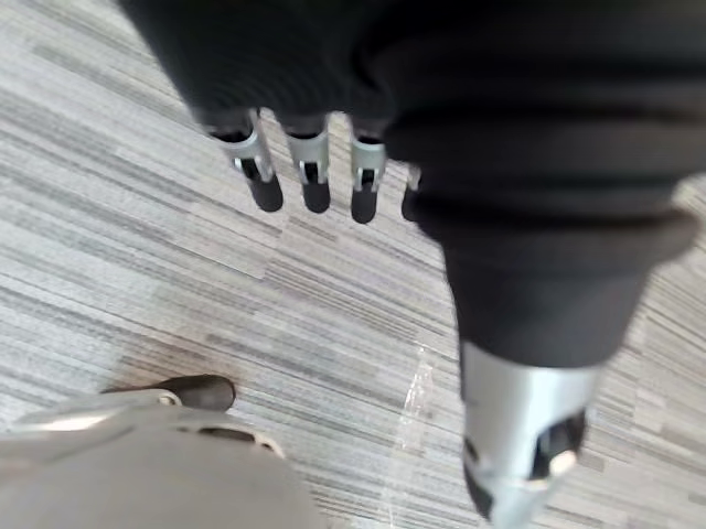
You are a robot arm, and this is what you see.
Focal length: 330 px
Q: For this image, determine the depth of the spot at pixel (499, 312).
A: It's roughly 7.7 centimetres from the lens.
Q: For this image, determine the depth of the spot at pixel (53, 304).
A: It's roughly 49.5 centimetres from the lens.
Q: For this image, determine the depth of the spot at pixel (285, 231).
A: It's roughly 62.5 centimetres from the lens.
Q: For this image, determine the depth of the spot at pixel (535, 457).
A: It's roughly 9.7 centimetres from the lens.
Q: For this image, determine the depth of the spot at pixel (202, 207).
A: It's roughly 58.2 centimetres from the lens.
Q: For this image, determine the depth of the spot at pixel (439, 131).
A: It's roughly 6.5 centimetres from the lens.
